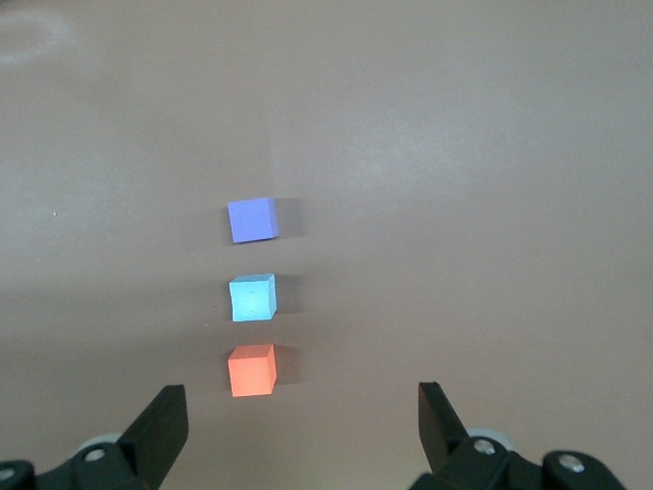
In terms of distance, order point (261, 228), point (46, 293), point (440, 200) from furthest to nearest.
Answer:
point (46, 293) → point (440, 200) → point (261, 228)

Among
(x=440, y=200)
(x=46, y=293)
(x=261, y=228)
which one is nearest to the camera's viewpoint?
(x=261, y=228)

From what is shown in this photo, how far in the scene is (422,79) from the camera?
23.72 inches

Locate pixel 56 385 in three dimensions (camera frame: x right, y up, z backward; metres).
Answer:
(-0.476, -0.242, -0.683)

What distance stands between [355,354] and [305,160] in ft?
1.075

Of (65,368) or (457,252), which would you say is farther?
(65,368)

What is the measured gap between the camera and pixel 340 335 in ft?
2.149

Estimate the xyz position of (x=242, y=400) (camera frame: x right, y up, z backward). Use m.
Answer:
(-0.149, -0.264, -0.675)

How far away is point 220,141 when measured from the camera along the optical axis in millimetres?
625

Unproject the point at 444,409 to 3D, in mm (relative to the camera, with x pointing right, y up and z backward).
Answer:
(36, -51, -123)

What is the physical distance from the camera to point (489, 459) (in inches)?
3.90

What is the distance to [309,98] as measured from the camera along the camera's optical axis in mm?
612

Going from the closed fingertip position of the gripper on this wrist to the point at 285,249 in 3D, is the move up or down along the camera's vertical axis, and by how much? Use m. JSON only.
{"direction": "up", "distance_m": 0.055}

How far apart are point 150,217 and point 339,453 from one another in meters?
0.511

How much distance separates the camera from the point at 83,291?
0.662 metres

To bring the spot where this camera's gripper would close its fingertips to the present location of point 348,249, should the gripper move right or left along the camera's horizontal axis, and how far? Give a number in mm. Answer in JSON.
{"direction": "right", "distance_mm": 42}

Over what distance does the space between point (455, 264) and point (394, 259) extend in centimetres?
9.9

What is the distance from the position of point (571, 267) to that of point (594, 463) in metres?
0.624

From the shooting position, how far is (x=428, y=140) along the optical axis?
2.012ft

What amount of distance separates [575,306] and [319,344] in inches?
16.58

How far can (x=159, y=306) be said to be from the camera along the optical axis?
660mm

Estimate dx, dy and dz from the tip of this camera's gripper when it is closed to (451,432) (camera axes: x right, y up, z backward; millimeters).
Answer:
(47, 5, 49)

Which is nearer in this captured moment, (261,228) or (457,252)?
(261,228)

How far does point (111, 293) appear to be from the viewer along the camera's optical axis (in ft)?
2.166

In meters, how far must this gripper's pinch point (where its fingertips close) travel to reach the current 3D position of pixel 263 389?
0.483

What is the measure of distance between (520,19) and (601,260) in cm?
39.4
